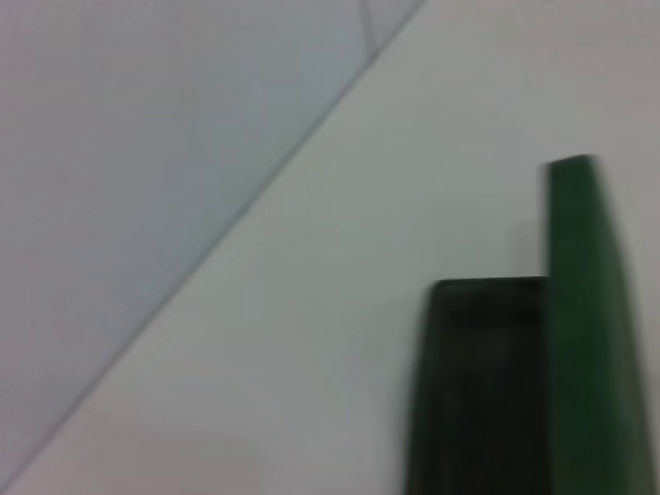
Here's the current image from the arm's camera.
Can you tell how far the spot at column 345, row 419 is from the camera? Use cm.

The spot at column 345, row 419 sits about 29.1 centimeters away.

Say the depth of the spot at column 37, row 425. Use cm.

About 31.4 centimeters from the camera.

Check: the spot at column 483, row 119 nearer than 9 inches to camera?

no

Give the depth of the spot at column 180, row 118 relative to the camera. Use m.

Looks like 0.347 meters.

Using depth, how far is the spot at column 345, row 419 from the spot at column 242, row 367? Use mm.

~55 millimeters

